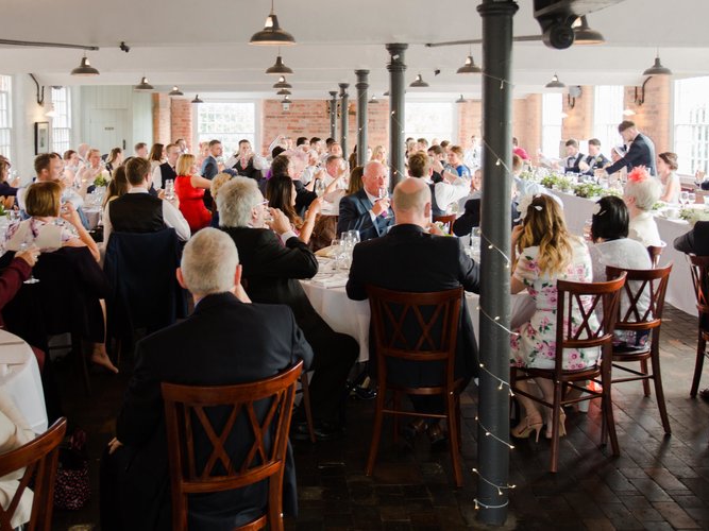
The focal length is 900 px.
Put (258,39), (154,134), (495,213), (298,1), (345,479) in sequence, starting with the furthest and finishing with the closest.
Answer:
1. (154,134)
2. (298,1)
3. (258,39)
4. (345,479)
5. (495,213)

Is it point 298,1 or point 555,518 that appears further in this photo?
point 298,1

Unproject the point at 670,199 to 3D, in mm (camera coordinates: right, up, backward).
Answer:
(3450, 727, -10016)

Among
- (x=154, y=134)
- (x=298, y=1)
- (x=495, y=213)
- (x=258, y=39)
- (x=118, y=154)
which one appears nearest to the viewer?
(x=495, y=213)

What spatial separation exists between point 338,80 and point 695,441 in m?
14.3

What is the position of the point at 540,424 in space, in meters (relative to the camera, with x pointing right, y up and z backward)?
(1.02, -0.87, -4.98)

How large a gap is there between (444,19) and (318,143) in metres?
8.67

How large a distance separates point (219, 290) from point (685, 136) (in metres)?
14.5

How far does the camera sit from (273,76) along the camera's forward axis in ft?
63.1

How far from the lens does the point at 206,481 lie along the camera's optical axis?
2.88m

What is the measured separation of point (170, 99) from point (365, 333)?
73.5 feet

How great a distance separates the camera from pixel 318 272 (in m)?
5.61

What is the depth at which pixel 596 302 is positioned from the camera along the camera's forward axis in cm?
463

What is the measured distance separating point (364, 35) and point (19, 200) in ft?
12.1

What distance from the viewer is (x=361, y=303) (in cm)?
498

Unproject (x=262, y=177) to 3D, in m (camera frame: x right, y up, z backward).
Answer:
(-1.19, 1.13, -11.61)

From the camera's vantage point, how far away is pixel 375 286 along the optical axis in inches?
175

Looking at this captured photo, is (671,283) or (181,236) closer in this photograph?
(181,236)

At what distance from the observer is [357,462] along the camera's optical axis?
185 inches

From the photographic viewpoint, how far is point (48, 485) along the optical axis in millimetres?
2499

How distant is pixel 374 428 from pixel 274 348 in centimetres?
161

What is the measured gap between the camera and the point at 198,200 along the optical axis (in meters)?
8.94

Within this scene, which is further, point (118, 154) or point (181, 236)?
point (118, 154)
